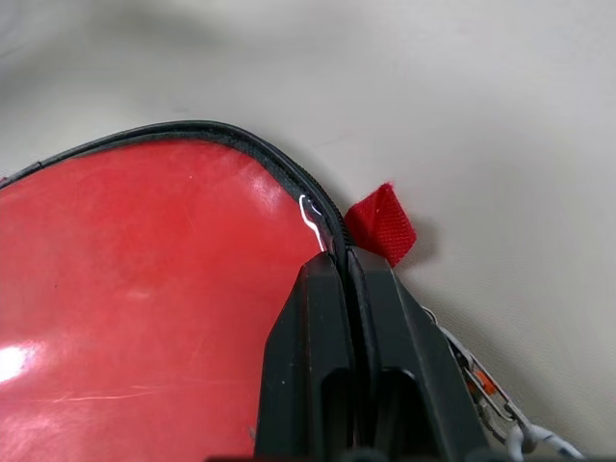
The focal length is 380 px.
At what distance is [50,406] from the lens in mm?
116

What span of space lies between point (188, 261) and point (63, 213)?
61mm

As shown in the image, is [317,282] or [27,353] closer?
[317,282]

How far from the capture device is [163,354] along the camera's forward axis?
4.37 inches

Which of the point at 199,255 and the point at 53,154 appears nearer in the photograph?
the point at 199,255

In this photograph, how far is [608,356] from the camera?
99 mm

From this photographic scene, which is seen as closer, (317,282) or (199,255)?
(317,282)

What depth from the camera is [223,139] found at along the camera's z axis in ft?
0.431

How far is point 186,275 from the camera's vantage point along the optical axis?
0.118m

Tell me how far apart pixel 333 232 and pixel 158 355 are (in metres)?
0.064

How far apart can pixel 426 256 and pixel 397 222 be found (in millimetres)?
20

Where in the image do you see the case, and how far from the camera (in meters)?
[145,279], 0.122 meters

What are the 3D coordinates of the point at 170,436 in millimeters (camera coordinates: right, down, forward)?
(-36, 55, 101)

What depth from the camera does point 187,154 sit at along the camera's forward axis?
5.26 inches

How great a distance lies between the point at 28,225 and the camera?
0.476ft

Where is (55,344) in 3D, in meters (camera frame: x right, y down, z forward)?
(-0.082, 0.038, 0.124)

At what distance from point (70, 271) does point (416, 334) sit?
122 millimetres

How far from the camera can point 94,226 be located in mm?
135
